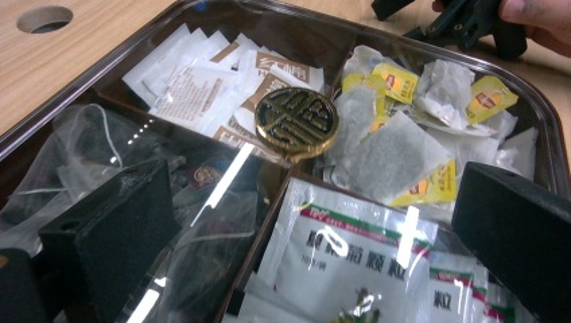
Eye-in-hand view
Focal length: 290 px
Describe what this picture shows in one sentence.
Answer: A dark, divided tray with a clear lid and a round black-and-gold knob sits on a wooden table, holding tea bags, white packets and other wrapped items, with black gripper jaws in the foreground.
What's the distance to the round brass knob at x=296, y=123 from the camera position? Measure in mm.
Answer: 111
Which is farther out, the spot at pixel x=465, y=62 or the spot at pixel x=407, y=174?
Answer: spot at pixel x=465, y=62
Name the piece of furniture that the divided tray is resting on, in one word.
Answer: Table
